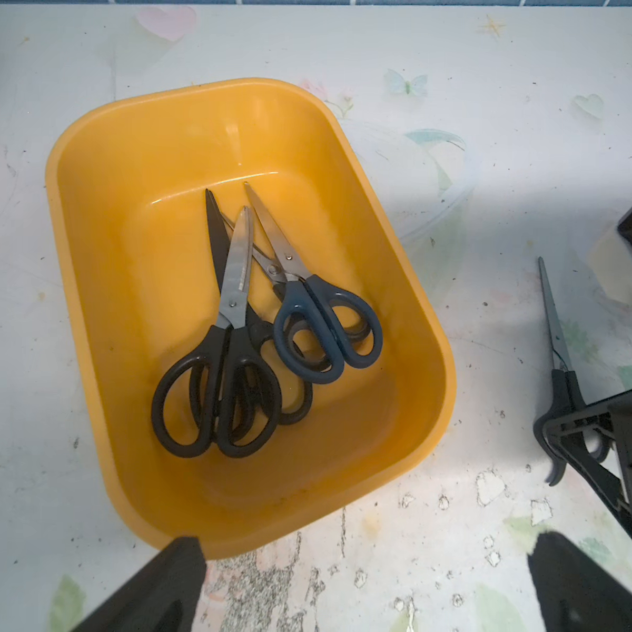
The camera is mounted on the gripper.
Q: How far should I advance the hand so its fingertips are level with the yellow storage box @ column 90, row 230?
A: About 14.0 centimeters along the axis.
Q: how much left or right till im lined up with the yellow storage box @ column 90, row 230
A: From here, 15.7 centimeters left.
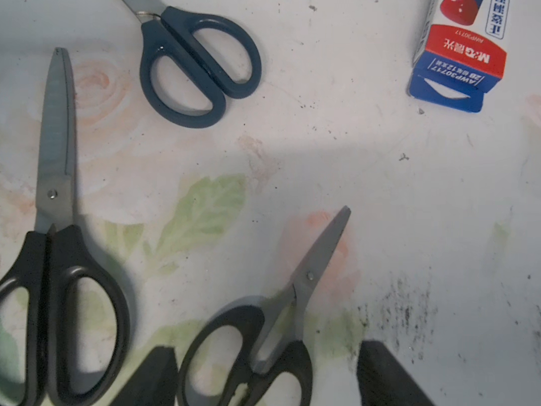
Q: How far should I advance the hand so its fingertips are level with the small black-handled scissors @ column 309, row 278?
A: About 6.3 centimeters along the axis.
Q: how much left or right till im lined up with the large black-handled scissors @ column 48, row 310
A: From here, 9.5 centimeters left.
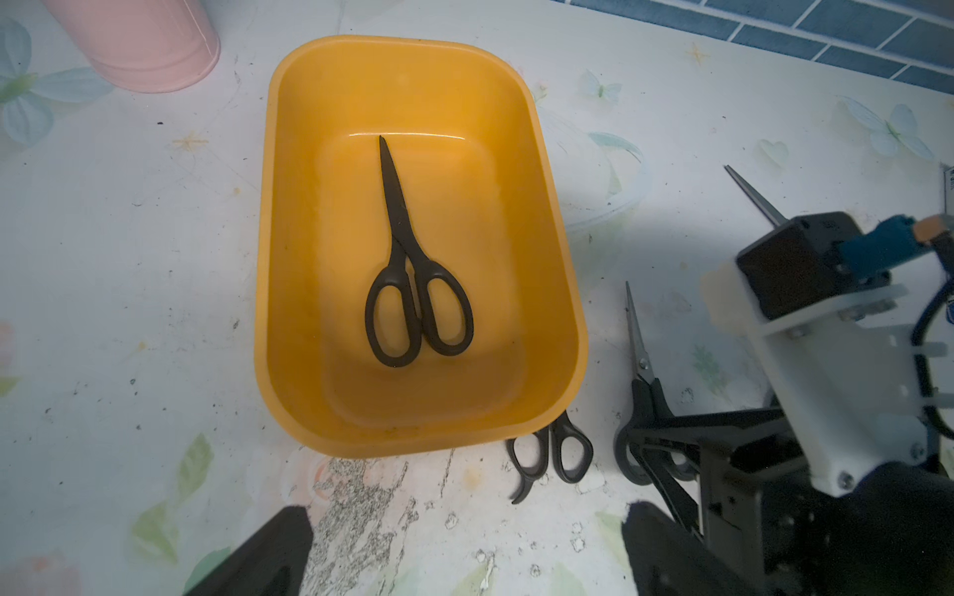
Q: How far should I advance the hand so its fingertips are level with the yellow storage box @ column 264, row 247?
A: About 9.8 centimeters along the axis.
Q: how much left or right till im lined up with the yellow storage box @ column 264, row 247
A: From here, 10.1 centimeters left.
